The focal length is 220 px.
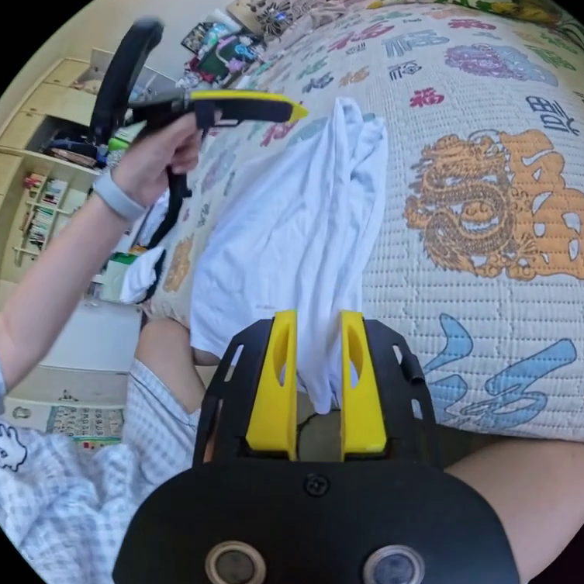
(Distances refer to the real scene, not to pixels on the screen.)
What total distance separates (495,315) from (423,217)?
98 millimetres

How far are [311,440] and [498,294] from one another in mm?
804

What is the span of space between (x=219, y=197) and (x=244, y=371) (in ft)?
1.53

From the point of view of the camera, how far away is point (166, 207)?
666 millimetres

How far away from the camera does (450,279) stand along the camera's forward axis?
0.13 meters

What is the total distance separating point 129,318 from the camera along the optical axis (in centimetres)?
223.4

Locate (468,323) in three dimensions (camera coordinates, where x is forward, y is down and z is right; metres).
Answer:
(0.115, 0.018, 0.119)

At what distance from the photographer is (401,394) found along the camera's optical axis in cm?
6.4

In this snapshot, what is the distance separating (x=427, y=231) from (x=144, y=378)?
0.50 metres

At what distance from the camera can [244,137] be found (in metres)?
0.47

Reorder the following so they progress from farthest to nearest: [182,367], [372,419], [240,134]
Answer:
[240,134] → [182,367] → [372,419]

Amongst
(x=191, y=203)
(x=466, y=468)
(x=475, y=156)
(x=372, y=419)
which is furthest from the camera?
(x=191, y=203)

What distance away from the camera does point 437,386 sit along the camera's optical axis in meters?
0.12

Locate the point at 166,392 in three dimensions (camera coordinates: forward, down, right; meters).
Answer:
(0.349, 0.180, -0.243)

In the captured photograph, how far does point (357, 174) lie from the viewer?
0.20 metres

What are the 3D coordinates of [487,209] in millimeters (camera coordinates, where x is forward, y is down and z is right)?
(121, -71, 150)

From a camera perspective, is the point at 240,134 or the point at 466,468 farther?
the point at 240,134

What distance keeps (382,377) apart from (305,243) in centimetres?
16.9

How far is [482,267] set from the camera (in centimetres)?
11.7

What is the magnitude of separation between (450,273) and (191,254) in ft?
1.64

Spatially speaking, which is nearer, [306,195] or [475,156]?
[475,156]

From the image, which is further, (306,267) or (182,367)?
(182,367)

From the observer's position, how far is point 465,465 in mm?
105
